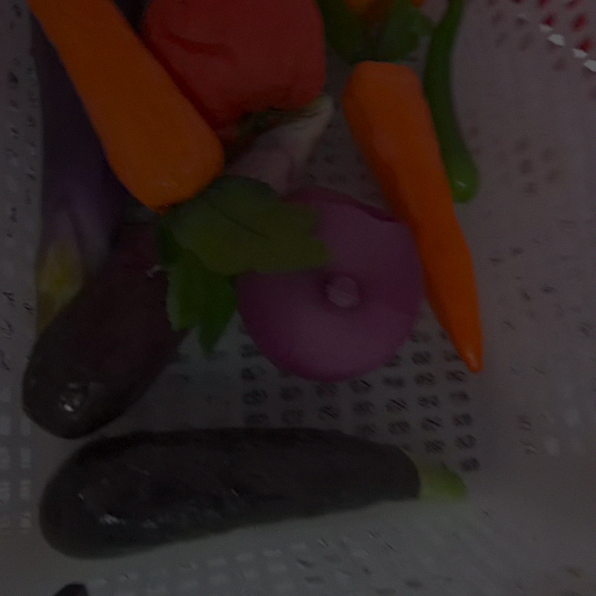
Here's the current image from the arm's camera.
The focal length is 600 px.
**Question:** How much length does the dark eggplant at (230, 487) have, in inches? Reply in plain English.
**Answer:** I'd guess 5.2 inches.

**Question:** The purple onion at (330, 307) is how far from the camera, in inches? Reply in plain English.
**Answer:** Depth: 8.6 inches.

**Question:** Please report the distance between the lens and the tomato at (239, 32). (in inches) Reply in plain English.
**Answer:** 8.7 inches.

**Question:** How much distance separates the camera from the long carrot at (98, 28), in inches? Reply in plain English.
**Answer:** 8.3 inches or so.

